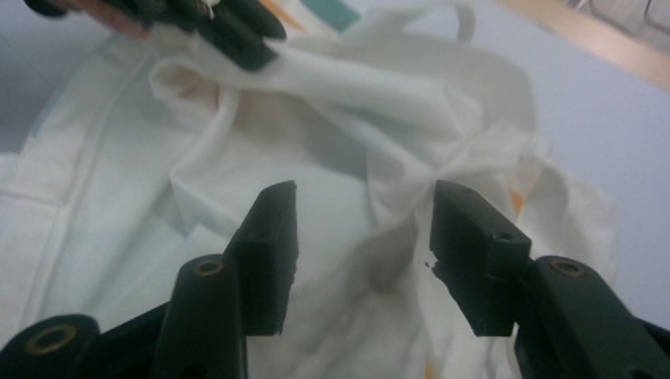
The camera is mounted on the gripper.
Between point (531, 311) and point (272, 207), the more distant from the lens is point (272, 207).
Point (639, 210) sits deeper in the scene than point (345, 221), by 47 mm.
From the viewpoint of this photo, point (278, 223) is 81 mm away.
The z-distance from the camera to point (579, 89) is 327 mm.
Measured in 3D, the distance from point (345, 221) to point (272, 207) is 135 mm.
